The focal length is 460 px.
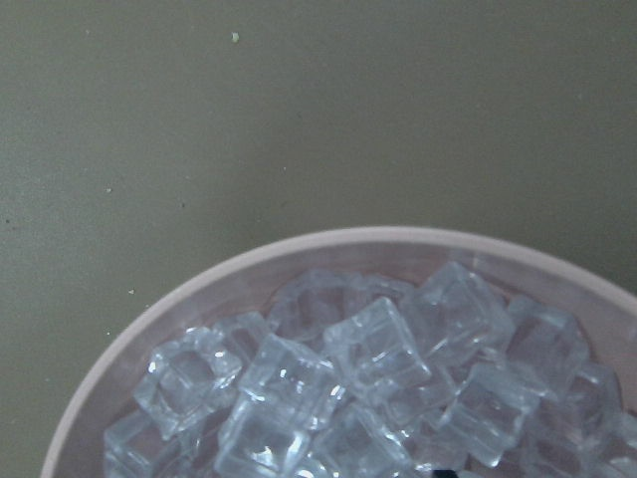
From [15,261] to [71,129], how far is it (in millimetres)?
72

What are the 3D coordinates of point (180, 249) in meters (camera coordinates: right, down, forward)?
(-0.065, 0.004, 0.218)

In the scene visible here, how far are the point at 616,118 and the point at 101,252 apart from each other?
9.23 inches

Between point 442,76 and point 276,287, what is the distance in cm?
11.4

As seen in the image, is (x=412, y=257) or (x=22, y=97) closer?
(x=412, y=257)

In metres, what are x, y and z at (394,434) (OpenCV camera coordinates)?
(0.025, 0.064, 0.154)

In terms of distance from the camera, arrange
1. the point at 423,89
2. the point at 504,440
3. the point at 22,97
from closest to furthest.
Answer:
the point at 504,440 < the point at 423,89 < the point at 22,97

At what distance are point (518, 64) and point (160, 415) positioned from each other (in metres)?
0.198

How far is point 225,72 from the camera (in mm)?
208

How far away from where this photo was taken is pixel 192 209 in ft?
0.706

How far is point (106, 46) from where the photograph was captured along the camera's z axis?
21.6 cm

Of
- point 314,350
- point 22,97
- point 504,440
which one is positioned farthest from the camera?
point 22,97

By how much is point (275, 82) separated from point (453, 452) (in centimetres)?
16.2

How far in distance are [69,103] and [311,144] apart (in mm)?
119

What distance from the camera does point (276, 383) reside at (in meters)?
0.166

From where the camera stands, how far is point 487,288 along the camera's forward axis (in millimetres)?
176

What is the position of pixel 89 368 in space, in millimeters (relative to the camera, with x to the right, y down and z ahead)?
(-114, 63, 230)

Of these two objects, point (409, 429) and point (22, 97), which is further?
point (22, 97)

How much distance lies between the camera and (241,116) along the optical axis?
0.683 feet

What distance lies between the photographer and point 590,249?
19.0 centimetres

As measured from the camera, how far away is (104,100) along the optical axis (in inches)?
8.58

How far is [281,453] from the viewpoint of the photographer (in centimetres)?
15.7

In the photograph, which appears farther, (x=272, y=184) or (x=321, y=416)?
(x=272, y=184)
